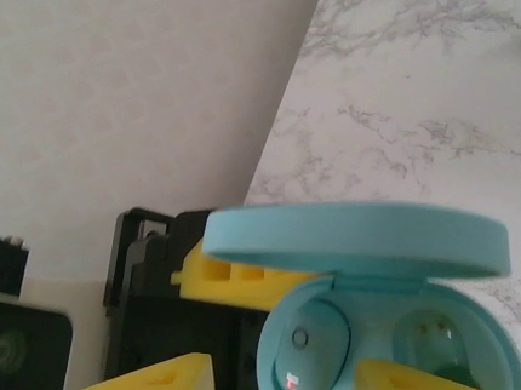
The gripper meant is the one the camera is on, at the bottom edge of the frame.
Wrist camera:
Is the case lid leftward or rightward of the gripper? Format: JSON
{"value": "right"}

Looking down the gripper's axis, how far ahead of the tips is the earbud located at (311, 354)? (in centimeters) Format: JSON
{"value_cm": 1.1}

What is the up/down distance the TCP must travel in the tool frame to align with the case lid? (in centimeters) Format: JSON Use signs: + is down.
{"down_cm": -3.6}

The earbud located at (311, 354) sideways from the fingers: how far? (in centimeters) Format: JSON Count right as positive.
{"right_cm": 0.6}

